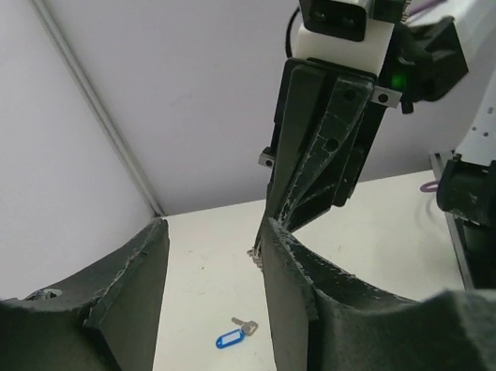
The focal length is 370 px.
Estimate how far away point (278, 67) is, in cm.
75.9
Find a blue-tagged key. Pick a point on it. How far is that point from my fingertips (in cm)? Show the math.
Where the fingertips would meet: at (216, 225), depth: about 14.9 cm
Blue-tagged key: at (231, 338), depth: about 56.0 cm
Forward = object depth - fingertip depth = 56.0 - 14.9 = 41.1 cm
Right of the fingertips: about 2.3 cm
Down from the fingertips: about 22.4 cm
Distance = sqrt(forward^2 + right^2 + down^2) = sqrt(41.1^2 + 2.3^2 + 22.4^2) = 46.9 cm
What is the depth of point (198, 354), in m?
0.56
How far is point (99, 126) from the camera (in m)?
0.98
